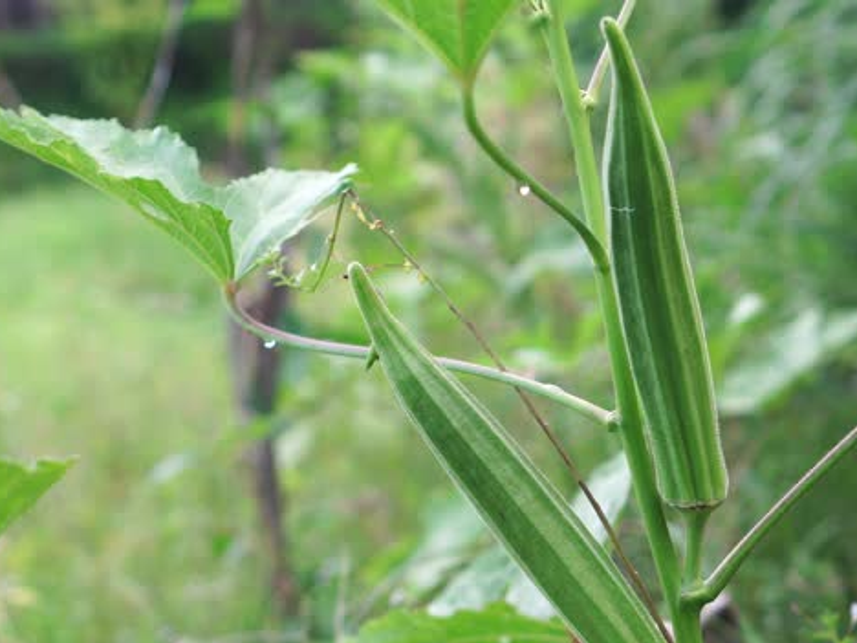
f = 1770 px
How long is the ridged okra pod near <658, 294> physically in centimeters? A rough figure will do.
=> 13
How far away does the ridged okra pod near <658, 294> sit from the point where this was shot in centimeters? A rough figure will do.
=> 48
